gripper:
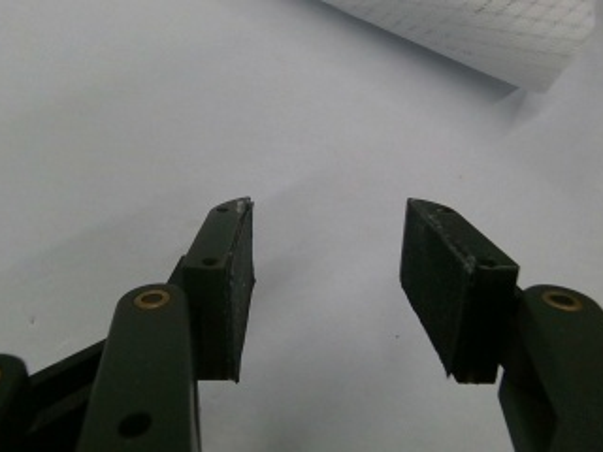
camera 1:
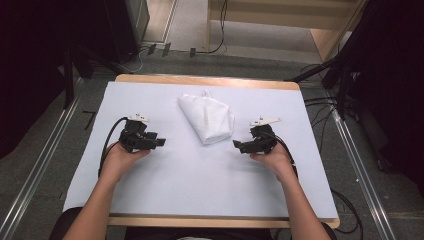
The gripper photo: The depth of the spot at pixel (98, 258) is 5 inches.
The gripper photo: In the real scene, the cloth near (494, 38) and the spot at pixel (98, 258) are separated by 7 inches, point to point.
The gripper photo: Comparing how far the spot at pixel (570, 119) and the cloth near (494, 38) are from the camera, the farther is the spot at pixel (570, 119).
